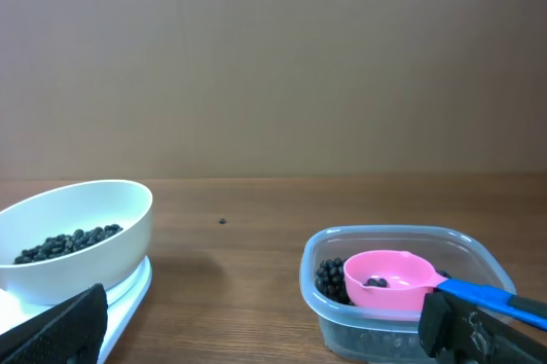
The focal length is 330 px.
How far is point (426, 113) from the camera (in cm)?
56.1
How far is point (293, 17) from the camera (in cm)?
52.0
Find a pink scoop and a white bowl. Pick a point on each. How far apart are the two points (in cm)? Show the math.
Pink scoop: pixel (410, 276), depth ~ 29.6 cm
White bowl: pixel (83, 206), depth ~ 40.3 cm
Difference across the image ~ 35.6 cm
Depth difference = 40.3 - 29.6 = 10.7 cm
Total distance = sqrt(difference across the image**2 + depth difference**2) = sqrt(35.6**2 + 10.7**2) = 37.2 cm
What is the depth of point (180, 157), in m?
0.651
